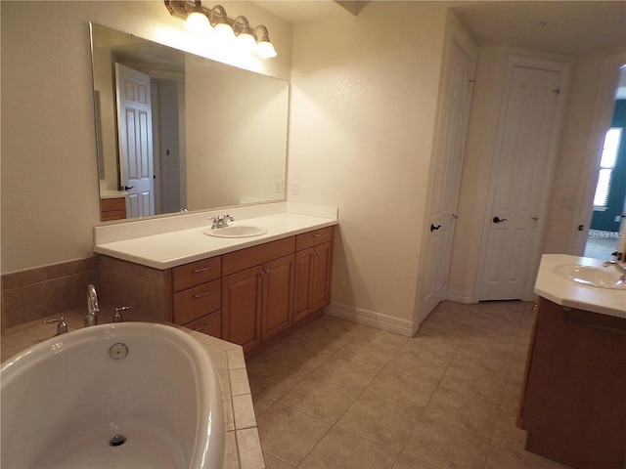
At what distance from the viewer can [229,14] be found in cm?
243

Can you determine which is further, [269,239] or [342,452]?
[269,239]

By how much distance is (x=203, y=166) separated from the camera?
2.54 meters

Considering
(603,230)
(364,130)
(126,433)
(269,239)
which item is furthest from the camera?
(603,230)

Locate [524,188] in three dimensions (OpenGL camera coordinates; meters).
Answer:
(1.97, 0.43, -3.48)

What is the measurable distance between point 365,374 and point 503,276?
6.80ft

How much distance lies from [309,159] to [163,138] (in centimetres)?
122

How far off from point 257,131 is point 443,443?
2.41 metres

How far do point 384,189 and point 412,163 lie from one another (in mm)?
273

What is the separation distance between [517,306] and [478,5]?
8.67 ft

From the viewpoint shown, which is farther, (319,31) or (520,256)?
(520,256)

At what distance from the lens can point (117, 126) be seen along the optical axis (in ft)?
6.32

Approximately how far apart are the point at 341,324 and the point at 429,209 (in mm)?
1146

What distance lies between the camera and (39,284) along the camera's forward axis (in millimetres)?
1691

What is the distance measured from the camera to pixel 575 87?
3.32 metres

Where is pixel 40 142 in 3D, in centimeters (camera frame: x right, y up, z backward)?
(-118, 40, -162)

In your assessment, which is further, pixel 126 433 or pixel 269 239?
pixel 269 239

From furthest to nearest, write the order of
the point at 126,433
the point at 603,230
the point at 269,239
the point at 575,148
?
the point at 603,230
the point at 575,148
the point at 269,239
the point at 126,433

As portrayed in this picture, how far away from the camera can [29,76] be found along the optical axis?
156 centimetres

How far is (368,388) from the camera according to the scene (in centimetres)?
221

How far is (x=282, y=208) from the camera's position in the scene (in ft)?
10.6

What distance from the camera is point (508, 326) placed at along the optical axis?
3.14 meters

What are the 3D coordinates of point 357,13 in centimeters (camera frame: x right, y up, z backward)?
(32, 160, -270)
